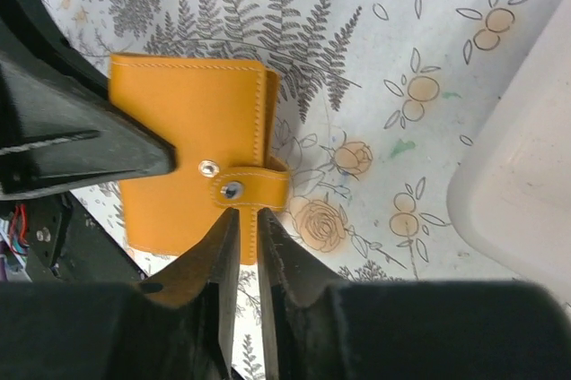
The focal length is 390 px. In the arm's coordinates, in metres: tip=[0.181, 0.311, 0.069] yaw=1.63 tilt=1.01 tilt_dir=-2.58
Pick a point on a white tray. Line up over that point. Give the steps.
White tray: pixel (538, 185)
Spot straight below the gripper: (323, 200)
Gap right in the picture ≈ 0.089 m
Gap up in the picture ≈ 0.012 m
Picture right, in the arm's axes = (cos(yaw), sin(yaw)) = (cos(1.63), sin(1.63)) = (-0.059, 0.998)
Picture up, in the arm's axes = (-sin(yaw), cos(yaw)) = (-0.998, -0.059)
Move = gap right × picture right + gap up × picture up = 0.089 × (-0.059, 0.998) + 0.012 × (-0.998, -0.059) = (-0.017, 0.088) m
New position = tip + move = (0.181, 0.311) + (-0.017, 0.088) = (0.164, 0.399) m
Distance to move = √((-0.017)² + 0.088²) = 0.090 m
Lined up already (within 0.02 m)? 0.090 ≥ 0.02, so no
